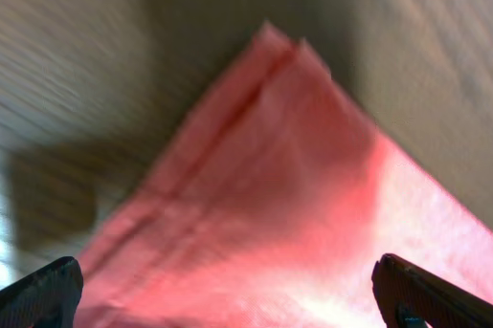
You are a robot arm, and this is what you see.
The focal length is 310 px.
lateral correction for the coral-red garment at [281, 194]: Right.
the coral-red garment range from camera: 0.141 metres.
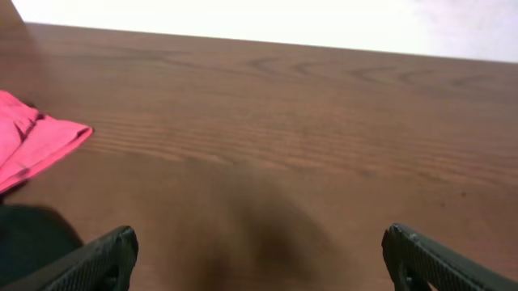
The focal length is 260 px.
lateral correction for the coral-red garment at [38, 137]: Left.
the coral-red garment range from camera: 0.332 metres.
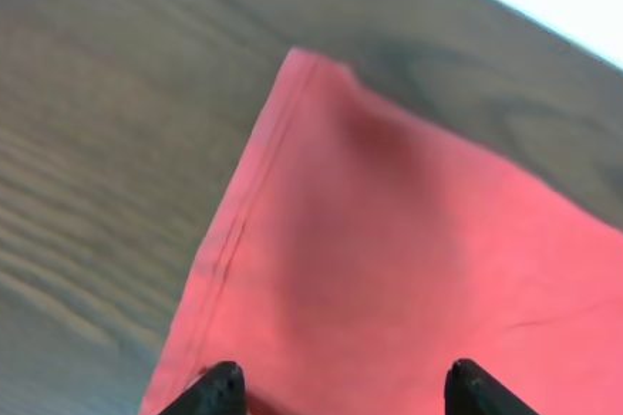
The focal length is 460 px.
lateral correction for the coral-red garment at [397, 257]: Right.
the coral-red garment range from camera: 0.294 metres.
